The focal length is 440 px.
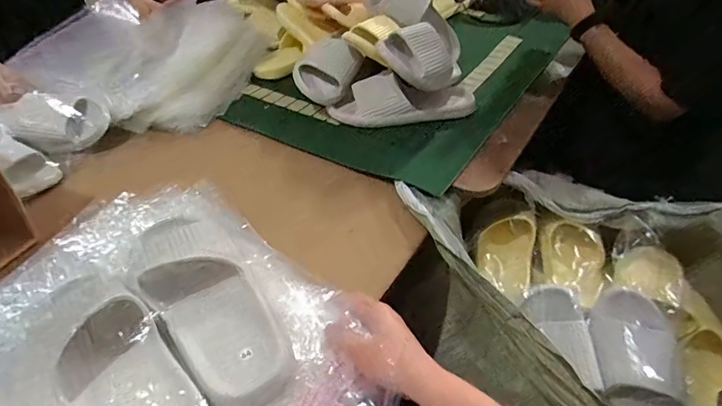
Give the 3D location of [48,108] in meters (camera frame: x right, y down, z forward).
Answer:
(-0.530, -0.161, 0.748)

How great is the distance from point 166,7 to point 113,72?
241mm

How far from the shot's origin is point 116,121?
78.6 cm

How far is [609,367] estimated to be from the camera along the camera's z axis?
23.18 inches

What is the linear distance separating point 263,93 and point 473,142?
1.476 ft

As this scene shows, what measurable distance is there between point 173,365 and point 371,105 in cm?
52.9

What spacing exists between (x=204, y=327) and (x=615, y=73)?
1.010 metres

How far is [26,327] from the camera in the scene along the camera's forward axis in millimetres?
471

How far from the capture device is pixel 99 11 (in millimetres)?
1096

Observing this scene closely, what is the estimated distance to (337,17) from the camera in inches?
35.76

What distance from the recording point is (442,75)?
0.770 m

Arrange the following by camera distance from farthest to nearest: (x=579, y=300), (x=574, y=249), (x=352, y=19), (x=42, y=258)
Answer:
(x=352, y=19), (x=574, y=249), (x=579, y=300), (x=42, y=258)

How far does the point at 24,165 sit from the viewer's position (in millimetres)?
682

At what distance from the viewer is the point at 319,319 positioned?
0.475 metres

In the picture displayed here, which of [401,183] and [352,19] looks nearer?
[401,183]

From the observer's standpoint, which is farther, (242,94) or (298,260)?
(242,94)

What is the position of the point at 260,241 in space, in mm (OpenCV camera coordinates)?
(-128, 49, 564)

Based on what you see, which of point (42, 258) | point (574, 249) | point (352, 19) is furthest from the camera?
point (352, 19)

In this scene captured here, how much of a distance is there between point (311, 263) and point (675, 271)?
61.7 cm

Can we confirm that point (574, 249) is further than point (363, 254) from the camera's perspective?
Yes

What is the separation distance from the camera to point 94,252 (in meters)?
0.550

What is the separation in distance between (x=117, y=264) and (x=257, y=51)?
24.18 inches

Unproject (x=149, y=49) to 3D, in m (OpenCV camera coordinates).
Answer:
(-0.424, -0.307, 0.885)
